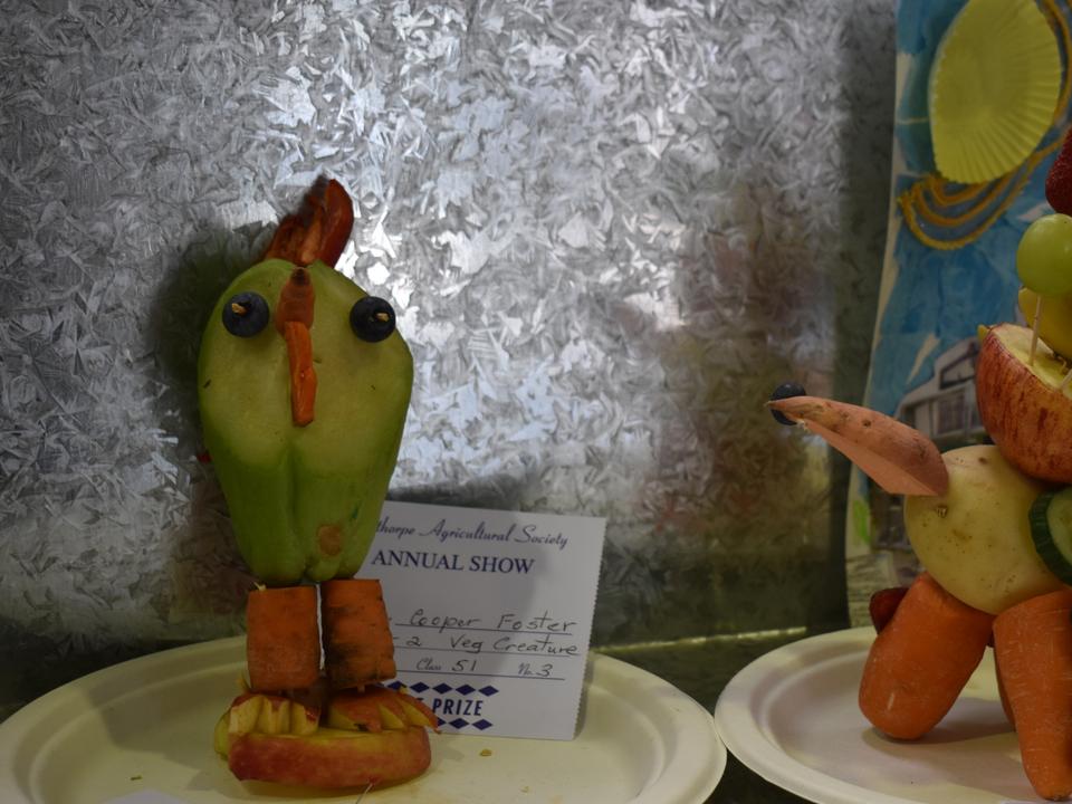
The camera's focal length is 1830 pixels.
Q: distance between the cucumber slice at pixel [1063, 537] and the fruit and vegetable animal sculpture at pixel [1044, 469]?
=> 2.5 centimetres
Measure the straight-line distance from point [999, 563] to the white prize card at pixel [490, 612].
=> 19.9 centimetres
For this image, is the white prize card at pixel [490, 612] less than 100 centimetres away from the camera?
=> yes
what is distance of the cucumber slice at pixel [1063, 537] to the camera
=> 62.7 centimetres
